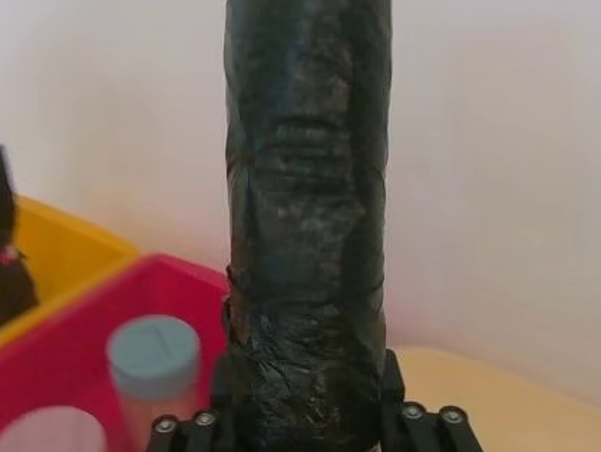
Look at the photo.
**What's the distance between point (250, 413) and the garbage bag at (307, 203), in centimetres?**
approx 5.8 centimetres

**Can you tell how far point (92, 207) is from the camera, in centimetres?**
Looks like 56.5 centimetres.

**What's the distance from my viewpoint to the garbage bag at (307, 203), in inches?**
The camera is 5.1 inches from the garbage bag at (307, 203).

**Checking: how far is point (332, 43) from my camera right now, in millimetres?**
Estimated at 120 millimetres.

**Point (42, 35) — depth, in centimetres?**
That's 51.2 centimetres.

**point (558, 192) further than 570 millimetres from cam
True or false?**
false

